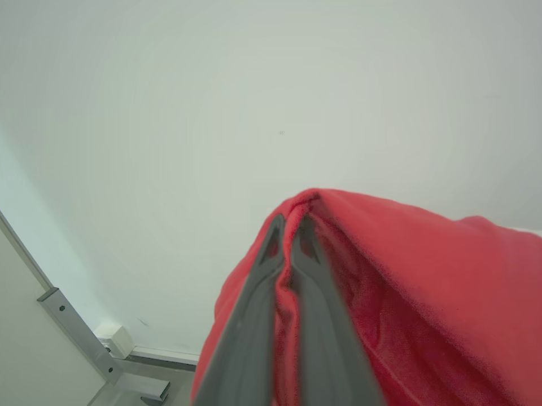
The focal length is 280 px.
Which object, the spot at pixel (108, 175) or the pale wall at (205, 113), has more distance to the camera?
the spot at pixel (108, 175)
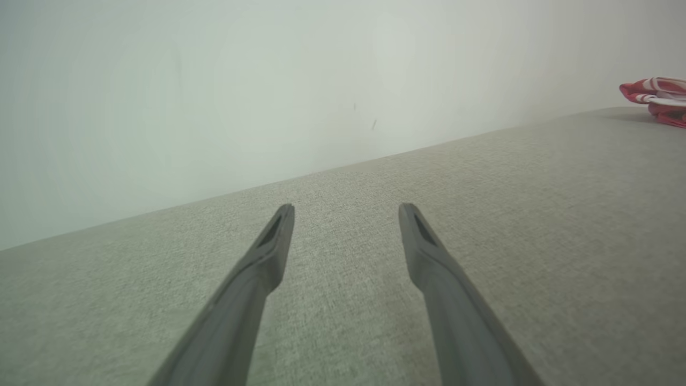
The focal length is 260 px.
Which object, the spot at pixel (72, 217) or the spot at pixel (91, 19), has more distance to the camera?
the spot at pixel (72, 217)
